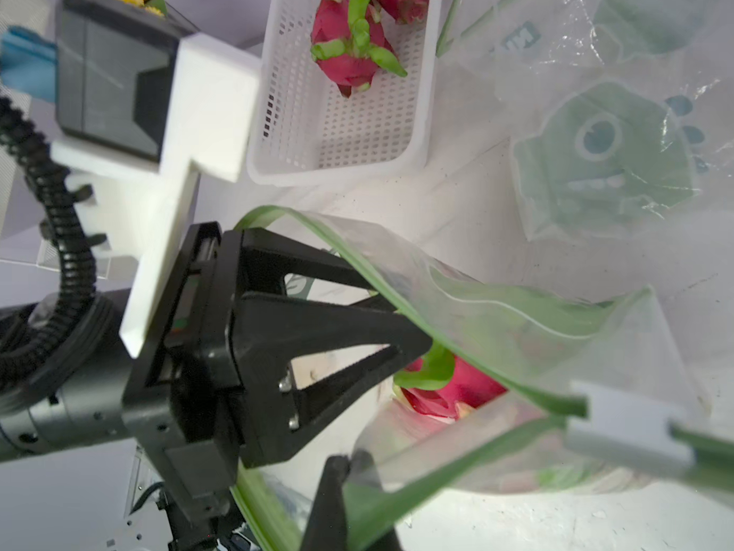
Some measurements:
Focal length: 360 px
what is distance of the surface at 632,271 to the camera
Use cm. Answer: About 35.5 centimeters
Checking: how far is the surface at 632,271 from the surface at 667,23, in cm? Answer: About 23.2 centimeters
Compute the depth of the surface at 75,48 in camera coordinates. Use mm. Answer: About 80 millimeters
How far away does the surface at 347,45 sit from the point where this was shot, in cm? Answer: About 42.3 centimeters
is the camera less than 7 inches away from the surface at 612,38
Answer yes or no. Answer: No
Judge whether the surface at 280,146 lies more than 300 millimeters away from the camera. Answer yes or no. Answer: Yes
